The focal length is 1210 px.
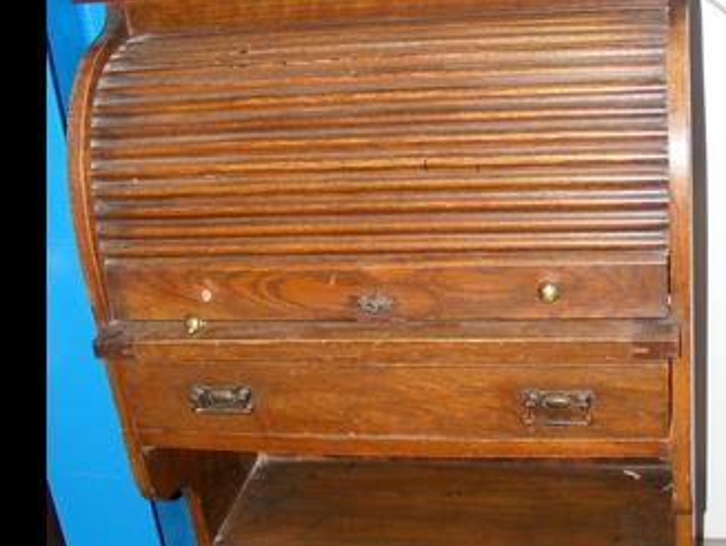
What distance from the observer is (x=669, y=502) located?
2.31 m

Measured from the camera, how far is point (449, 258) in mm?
1887

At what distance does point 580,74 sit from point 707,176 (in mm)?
762

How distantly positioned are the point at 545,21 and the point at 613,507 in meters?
0.97

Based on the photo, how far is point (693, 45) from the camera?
7.73ft

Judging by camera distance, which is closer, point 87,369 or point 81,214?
point 81,214

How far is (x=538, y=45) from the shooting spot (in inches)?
73.8

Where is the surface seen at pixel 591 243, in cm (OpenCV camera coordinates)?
(35, -5, 182)

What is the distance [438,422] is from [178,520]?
3.10 ft

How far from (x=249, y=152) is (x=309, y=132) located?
0.35 ft

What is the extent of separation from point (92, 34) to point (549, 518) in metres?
1.26

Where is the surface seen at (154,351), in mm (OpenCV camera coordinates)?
(-346, 131, 2021)

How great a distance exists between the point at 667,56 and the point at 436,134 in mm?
363

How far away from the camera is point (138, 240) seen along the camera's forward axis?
202cm

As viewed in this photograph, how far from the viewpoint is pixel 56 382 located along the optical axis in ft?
7.83

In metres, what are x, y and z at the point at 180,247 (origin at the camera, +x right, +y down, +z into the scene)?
(-0.30, -0.04, 2.00)

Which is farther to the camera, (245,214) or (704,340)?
(704,340)

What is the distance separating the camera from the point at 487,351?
1.88 m

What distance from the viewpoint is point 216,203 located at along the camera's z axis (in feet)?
6.48

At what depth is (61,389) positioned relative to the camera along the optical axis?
2395 millimetres

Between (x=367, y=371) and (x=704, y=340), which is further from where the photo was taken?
(x=704, y=340)
